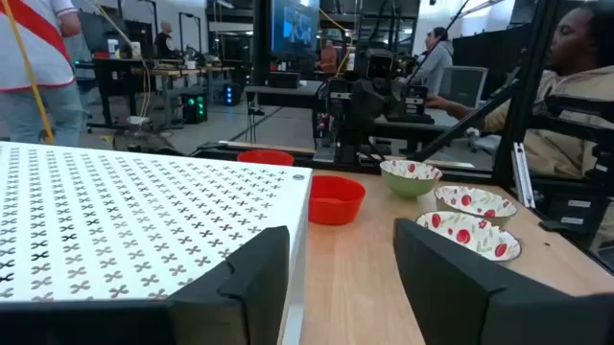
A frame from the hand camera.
Measure the white perforated board at x=144, y=220 to the surface at x=267, y=54, straight line.
A) 173.9 centimetres
B) 58.4 centimetres
C) 100.8 centimetres
C
Is it the case that the white perforated board at x=144, y=220 is closer to the camera than the surface at x=528, y=232?
A) Yes
B) No
A
Relative to the camera, is the surface at x=371, y=176 nearer than the surface at x=392, y=140?
A) No
B) Yes
B
In three-dimensional space, how far apart are the surface at x=365, y=321 and the surface at x=371, y=176?
A) 43.9 centimetres
B) 25.0 centimetres
A
Say the depth of the surface at x=365, y=321.
A) 7.8 centimetres
B) 3.8 centimetres
C) 15.8 centimetres
D) 32.2 centimetres
D
How far is the surface at x=153, y=203 from where the picture was taken?
A) 94.2 centimetres
B) 43.1 centimetres
C) 206.0 centimetres
D) 19.7 centimetres
D
Which is closer: the surface at x=486, y=15, the surface at x=267, y=54?
A) the surface at x=486, y=15
B) the surface at x=267, y=54
B
Straight-line distance, the surface at x=153, y=203 to the surface at x=486, y=15?
A) 304.0 centimetres
B) 1668.5 centimetres
C) 536.2 centimetres
D) 945.8 centimetres
C
